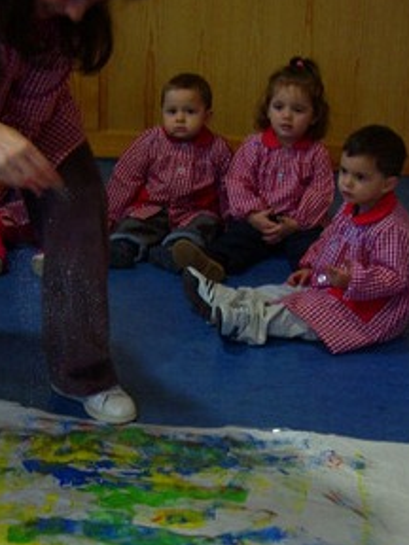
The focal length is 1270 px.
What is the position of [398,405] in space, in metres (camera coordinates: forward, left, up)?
(2.68, -0.41, -0.28)

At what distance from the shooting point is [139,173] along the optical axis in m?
3.73

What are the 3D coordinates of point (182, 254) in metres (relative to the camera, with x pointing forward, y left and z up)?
(3.40, 0.06, 0.05)

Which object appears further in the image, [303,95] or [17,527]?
[303,95]

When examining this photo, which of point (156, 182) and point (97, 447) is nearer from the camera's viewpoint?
point (97, 447)

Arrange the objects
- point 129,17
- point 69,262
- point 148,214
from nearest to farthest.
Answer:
1. point 69,262
2. point 148,214
3. point 129,17

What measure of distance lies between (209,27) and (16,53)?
7.62 ft

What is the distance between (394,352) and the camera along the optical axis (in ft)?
9.78

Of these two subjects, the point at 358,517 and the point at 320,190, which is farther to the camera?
the point at 320,190

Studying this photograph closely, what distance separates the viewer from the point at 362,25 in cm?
441

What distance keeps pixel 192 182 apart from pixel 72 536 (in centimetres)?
181

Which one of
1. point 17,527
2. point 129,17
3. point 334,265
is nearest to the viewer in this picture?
point 17,527

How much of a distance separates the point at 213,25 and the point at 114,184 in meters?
0.97

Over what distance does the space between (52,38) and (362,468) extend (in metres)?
0.95

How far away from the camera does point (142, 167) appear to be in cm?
373

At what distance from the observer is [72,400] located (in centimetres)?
263

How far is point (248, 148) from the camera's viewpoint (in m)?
3.63

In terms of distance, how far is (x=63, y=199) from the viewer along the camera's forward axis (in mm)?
2446

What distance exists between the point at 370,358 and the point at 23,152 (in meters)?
1.26

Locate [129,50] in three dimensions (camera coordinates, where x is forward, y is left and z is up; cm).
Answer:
(448, 26, 76)

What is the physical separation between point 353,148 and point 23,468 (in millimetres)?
1187

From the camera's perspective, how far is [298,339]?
9.97 ft

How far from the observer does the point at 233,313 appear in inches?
117
